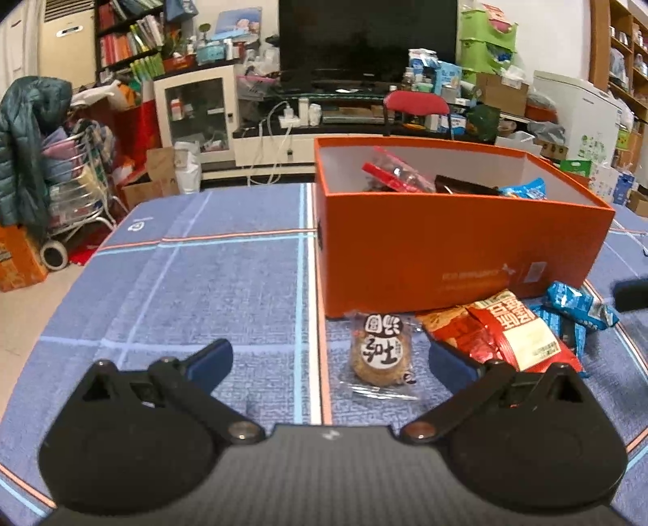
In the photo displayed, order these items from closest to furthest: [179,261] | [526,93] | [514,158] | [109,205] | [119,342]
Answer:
1. [119,342]
2. [179,261]
3. [514,158]
4. [109,205]
5. [526,93]

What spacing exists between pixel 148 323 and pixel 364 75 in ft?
5.650

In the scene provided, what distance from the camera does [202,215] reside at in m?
0.392

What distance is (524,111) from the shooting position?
1385 mm

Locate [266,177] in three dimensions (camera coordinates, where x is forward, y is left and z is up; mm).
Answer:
(1499, 354, 482)

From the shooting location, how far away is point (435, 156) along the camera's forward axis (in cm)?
32.8

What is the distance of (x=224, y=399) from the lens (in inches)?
7.06

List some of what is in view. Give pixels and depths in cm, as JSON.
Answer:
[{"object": "wrapped round cake", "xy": [380, 352], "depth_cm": 18.1}, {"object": "orange box", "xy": [445, 251], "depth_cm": 20.6}, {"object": "red bag", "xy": [506, 336], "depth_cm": 17.2}, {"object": "blue tablecloth", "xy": [227, 278], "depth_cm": 28.2}]

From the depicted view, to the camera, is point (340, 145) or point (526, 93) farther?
point (526, 93)

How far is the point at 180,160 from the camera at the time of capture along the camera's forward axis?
1.305 m

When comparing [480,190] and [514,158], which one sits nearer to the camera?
[480,190]

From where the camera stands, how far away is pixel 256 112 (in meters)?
1.439

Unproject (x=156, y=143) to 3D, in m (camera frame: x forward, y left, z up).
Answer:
(1.405, 1.018, 0.719)

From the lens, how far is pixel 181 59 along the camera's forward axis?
1.174m

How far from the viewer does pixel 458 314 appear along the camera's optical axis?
213 millimetres

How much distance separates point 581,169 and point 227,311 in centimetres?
196.6

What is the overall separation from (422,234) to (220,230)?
25.7 cm

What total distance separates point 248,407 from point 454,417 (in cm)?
15.1
